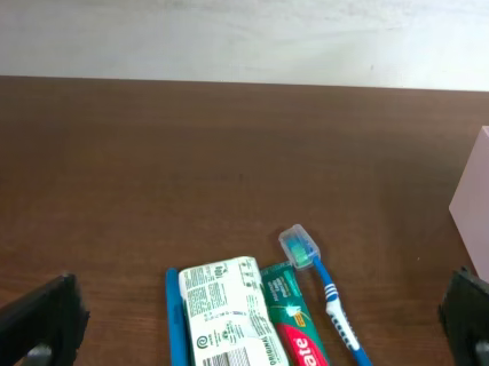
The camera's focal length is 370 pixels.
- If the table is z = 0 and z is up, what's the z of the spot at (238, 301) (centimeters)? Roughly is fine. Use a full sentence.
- The spot at (238, 301) is 3 centimeters above the table.
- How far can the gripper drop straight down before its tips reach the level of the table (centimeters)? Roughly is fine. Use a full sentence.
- The fingertips are 16 centimeters off the table.
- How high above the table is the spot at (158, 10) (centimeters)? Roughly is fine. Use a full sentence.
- Measured up from the table, the spot at (158, 10) is at 11 centimeters.
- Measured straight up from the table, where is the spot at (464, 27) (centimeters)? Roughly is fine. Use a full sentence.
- The spot at (464, 27) is 10 centimeters above the table.
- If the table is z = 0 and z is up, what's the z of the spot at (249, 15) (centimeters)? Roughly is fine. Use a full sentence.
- Measured up from the table, the spot at (249, 15) is at 11 centimeters.
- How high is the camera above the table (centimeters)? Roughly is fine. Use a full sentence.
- The camera is 24 centimeters above the table.
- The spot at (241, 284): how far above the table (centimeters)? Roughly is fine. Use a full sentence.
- Relative to the table, the height of the spot at (241, 284) is 3 centimeters.
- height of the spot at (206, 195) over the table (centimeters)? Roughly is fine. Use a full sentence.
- Relative to the table, the height of the spot at (206, 195) is 0 centimeters.
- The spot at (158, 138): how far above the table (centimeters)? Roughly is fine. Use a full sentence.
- Relative to the table, the height of the spot at (158, 138) is 0 centimeters.
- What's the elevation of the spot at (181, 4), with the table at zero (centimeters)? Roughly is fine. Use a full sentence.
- Measured up from the table, the spot at (181, 4) is at 12 centimeters.
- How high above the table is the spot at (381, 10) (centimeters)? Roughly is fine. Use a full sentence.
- Relative to the table, the height of the spot at (381, 10) is 12 centimeters.
